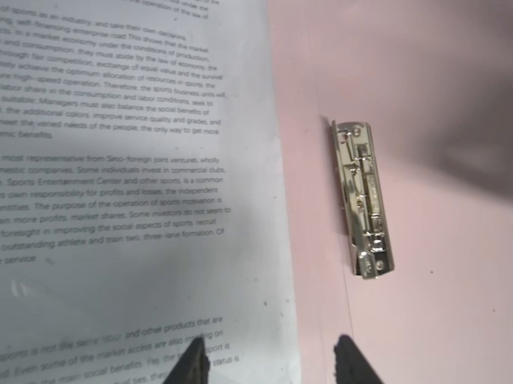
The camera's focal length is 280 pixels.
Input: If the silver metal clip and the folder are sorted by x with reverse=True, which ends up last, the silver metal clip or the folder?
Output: The silver metal clip.
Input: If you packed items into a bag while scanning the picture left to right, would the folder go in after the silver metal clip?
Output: Yes.
